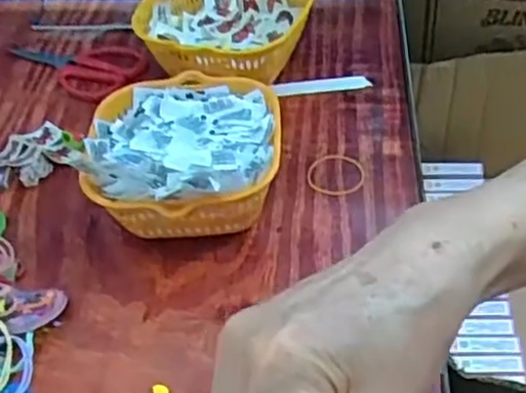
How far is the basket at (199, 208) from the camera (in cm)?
51.3
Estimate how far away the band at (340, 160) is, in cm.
56.0
